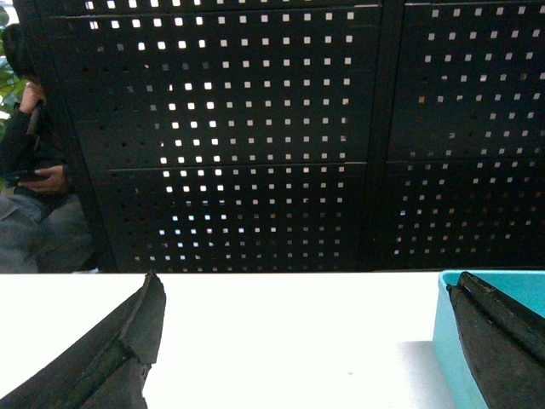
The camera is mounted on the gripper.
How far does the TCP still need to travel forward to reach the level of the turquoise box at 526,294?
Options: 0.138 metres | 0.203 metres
0.203 metres
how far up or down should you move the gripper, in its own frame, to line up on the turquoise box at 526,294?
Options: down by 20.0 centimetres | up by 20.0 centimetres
down by 20.0 centimetres
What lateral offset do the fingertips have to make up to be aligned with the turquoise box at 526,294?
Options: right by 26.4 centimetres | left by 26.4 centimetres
right by 26.4 centimetres
